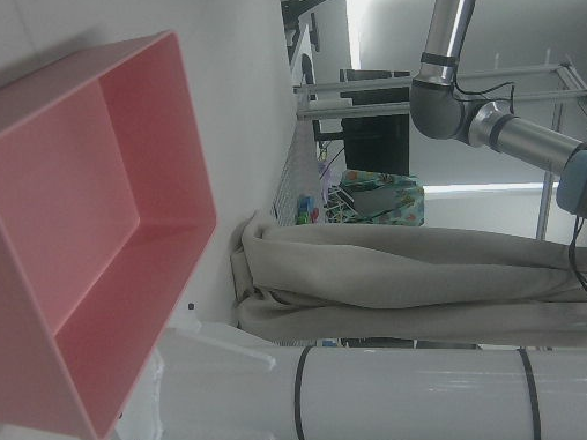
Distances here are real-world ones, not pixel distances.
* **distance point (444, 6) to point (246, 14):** 0.44 metres.
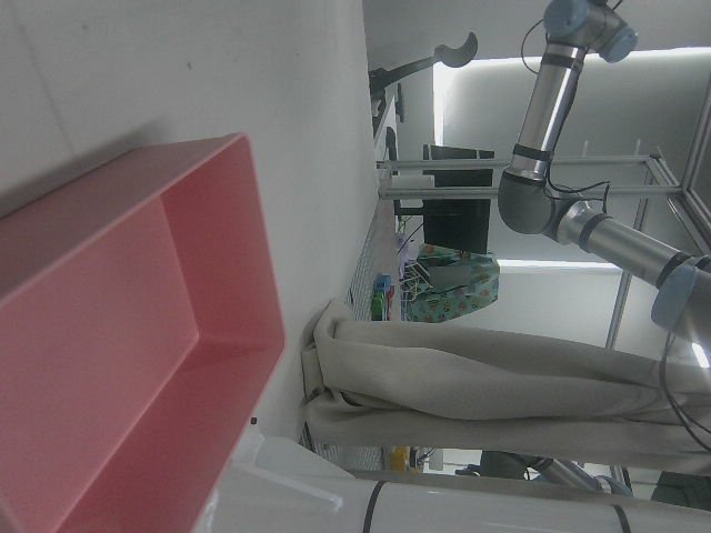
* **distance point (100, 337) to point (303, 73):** 0.65 metres.
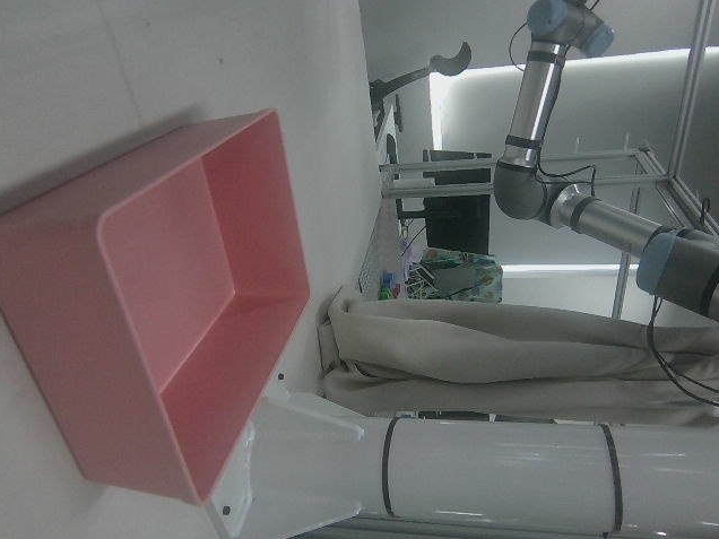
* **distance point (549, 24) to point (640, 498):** 0.93 metres.
